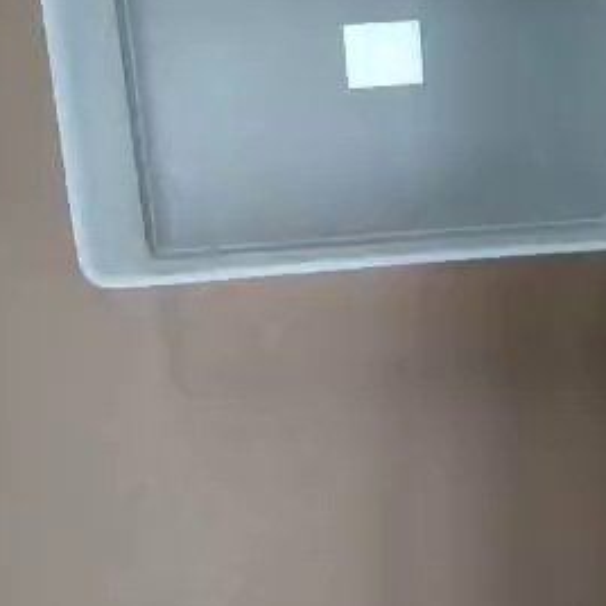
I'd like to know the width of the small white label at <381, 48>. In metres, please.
0.045 m
